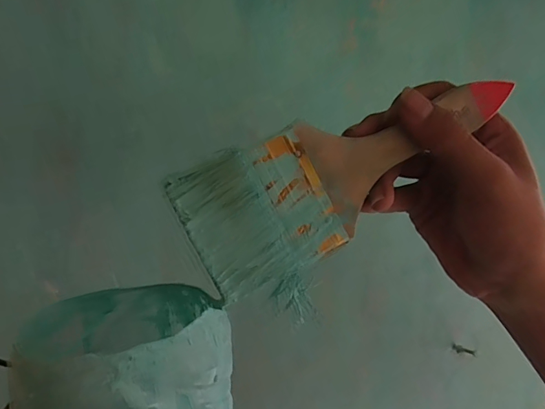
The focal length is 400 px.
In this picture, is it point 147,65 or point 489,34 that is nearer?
point 147,65

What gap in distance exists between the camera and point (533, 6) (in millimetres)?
361

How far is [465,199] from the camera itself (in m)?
0.213

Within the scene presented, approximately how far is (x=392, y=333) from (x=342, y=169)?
12.00 inches

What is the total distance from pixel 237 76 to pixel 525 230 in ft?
0.840

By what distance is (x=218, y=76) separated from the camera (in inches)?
13.94

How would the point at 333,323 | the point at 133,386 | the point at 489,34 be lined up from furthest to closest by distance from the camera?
the point at 333,323 → the point at 489,34 → the point at 133,386

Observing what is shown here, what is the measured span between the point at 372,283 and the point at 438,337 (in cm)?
10.1

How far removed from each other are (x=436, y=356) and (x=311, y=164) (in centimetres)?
35.3

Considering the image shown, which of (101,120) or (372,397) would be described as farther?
(372,397)

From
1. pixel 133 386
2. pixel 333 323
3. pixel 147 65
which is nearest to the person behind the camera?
pixel 133 386

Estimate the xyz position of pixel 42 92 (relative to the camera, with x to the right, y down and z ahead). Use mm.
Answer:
(-193, -95, 335)

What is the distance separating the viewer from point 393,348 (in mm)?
448

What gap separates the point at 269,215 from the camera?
199 mm

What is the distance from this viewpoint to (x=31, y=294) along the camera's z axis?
1.161 feet

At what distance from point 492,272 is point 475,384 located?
0.306 metres

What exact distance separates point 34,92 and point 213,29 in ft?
0.527

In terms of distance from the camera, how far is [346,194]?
206mm

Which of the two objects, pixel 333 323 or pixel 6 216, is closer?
pixel 6 216

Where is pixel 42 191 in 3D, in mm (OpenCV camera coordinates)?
(-202, -11, 349)

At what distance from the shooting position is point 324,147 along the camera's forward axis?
203mm

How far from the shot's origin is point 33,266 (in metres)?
0.353

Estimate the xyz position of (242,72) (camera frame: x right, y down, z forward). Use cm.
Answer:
(-2.7, -11.8, 35.6)
